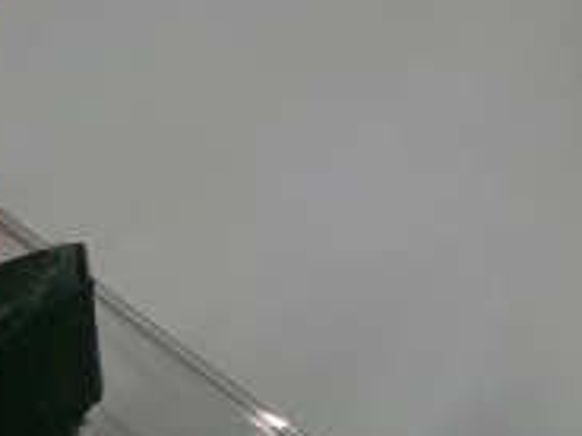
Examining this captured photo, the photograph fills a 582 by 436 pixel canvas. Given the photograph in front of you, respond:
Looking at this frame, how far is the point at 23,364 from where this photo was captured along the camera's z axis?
73 millimetres

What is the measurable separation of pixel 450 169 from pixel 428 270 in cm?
5.7

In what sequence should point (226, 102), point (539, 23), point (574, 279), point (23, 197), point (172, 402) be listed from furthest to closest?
1. point (539, 23)
2. point (226, 102)
3. point (23, 197)
4. point (574, 279)
5. point (172, 402)

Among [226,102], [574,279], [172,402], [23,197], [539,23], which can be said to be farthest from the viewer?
[539,23]

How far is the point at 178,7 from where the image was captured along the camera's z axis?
0.378 metres

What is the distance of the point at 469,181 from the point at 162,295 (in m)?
0.130

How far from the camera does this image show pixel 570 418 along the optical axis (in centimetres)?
20.4

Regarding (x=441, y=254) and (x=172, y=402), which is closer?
(x=172, y=402)

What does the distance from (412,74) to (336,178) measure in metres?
0.083

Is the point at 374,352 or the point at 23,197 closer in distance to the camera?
the point at 374,352

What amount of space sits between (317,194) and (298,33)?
0.119m

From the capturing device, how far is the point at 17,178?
11.34 inches

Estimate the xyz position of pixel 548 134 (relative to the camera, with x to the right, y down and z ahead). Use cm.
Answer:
(11.6, -3.8, 29.7)

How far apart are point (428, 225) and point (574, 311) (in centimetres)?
6.3

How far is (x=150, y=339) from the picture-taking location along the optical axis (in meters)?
0.225

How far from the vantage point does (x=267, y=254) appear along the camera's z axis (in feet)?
0.836

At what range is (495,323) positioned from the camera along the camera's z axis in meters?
0.229

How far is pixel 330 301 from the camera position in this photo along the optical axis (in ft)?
0.785

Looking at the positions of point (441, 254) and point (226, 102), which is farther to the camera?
point (226, 102)

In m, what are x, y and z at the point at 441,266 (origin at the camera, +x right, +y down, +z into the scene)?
(0.056, 0.018, 0.248)

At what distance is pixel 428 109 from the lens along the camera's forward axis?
0.312 m

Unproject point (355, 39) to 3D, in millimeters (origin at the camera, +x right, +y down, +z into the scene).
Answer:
(35, -92, 353)

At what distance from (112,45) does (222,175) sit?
0.374ft
